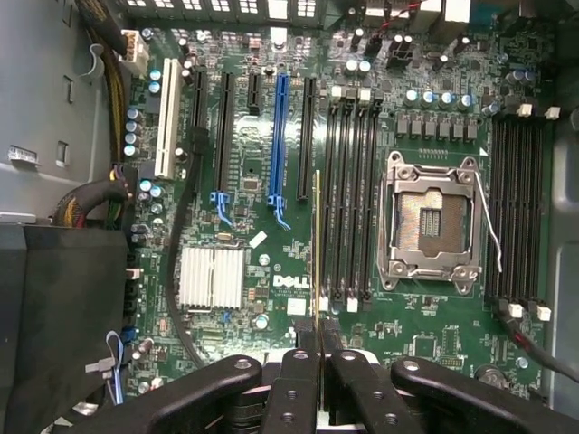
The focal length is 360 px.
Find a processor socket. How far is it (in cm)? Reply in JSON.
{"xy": [431, 212], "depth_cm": 26.3}
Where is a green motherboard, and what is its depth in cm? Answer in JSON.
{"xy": [432, 321], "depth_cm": 26.3}
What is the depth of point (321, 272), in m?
0.260
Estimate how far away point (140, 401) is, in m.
0.082
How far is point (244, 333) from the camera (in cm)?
26.2
